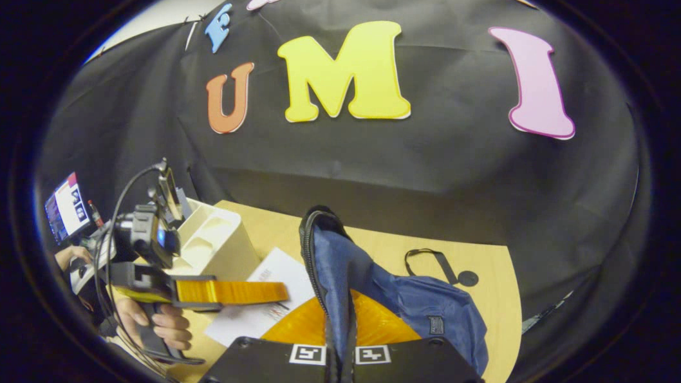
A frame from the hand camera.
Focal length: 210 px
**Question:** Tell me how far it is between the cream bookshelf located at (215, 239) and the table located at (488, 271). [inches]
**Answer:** 25.4 inches

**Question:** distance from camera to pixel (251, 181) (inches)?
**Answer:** 30.3 inches

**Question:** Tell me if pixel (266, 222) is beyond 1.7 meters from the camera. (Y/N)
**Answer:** N

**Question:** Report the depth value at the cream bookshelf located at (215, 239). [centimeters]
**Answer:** 36.1 centimeters

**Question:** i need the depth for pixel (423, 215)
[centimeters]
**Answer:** 53.4 centimeters

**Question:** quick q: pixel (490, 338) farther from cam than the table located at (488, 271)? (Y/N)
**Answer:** N

